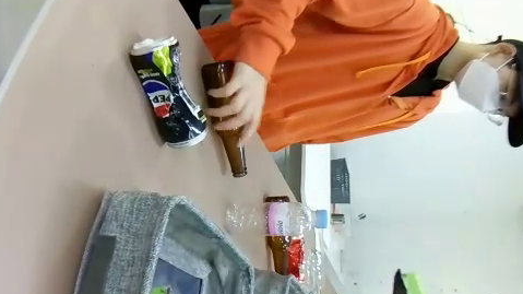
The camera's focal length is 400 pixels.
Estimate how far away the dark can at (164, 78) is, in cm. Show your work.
Physical size ≈ 13.6 cm
Edges: (149, 39), (189, 145)
Apparent size = √((189 - 149)² + (145 - 39)²) = 113 px
Distance = focal length · physical size / apparent size = 400 · 13.6 / 113 = 48.1 cm
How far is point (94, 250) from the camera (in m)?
0.345
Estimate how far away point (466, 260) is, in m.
3.194
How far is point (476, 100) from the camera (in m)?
0.732
